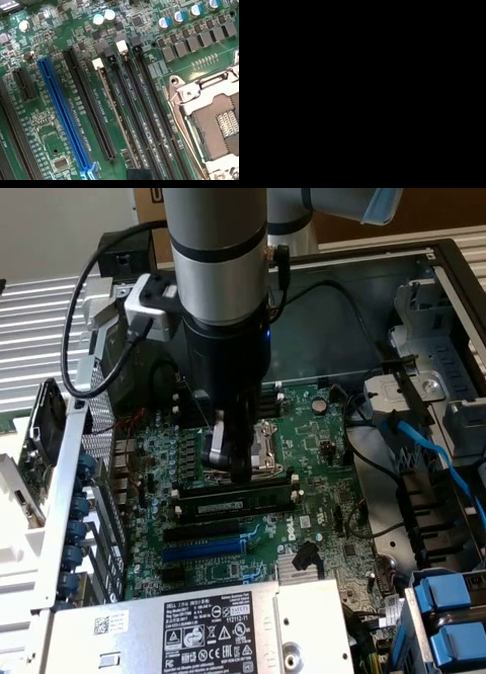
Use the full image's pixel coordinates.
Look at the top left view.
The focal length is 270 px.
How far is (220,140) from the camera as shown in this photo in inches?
8.34

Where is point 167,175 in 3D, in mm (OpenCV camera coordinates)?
(38, 67, 213)

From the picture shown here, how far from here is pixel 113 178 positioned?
0.705ft

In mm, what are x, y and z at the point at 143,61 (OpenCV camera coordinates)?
(18, -22, 203)

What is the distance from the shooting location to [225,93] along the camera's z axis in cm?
20.7

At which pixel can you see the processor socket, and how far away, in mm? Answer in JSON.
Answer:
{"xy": [228, 130], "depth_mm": 213}

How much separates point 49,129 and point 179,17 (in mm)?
132

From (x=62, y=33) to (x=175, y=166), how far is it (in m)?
0.137

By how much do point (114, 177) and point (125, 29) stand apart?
117mm

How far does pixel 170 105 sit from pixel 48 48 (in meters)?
0.105

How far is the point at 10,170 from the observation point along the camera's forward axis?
211mm

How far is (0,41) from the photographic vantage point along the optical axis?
204 millimetres

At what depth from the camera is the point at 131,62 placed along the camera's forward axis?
202 mm

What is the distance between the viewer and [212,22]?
0.207 meters

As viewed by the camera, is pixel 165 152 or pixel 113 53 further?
pixel 165 152

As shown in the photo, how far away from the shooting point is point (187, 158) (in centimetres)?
21.4

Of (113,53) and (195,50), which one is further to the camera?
(195,50)
